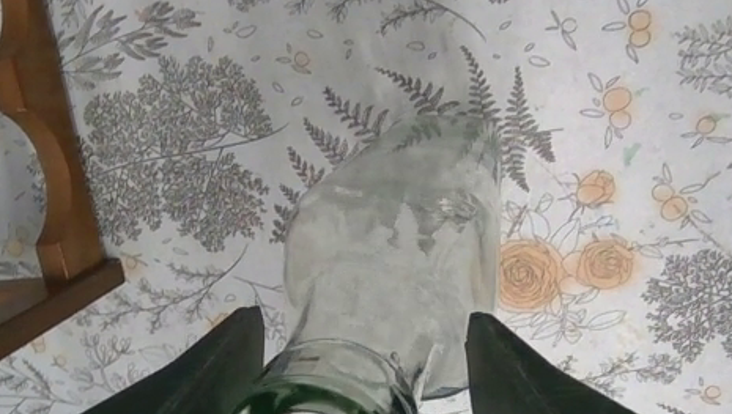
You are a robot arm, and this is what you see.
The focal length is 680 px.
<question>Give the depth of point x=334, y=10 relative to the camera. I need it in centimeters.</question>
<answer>34.1 cm.</answer>
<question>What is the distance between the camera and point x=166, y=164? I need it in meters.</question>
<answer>0.379 m.</answer>
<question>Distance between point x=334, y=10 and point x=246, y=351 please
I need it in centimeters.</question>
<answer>25.0 cm.</answer>
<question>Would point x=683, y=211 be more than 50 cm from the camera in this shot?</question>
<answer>Nope.</answer>
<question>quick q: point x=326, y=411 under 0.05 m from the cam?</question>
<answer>Nope.</answer>
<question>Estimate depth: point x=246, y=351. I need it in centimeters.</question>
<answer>12.4 cm.</answer>
